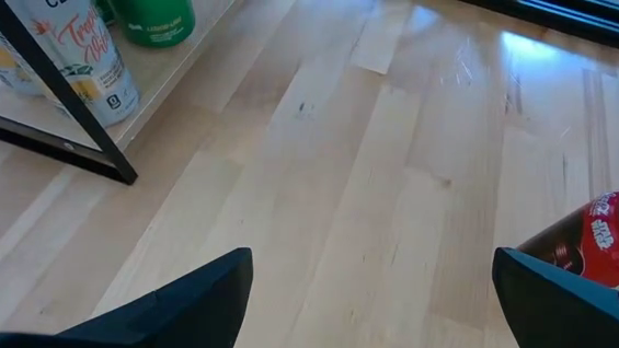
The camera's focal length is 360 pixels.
Forward gap along the approach axis between gripper tips and the white can at (6, 72), in millimetres? 172 millimetres forward.
how far away is the green can at (156, 21) from the camera in this shot
Answer in millimetres. 288 millimetres or so.
Give the lateral move that would center the gripper on the white can at (6, 72). Answer in millimetres. Best guess: 249 millimetres to the left.
Which way should the end effector shift to line up with the green can at (156, 21), left or right? From what I can see, left.
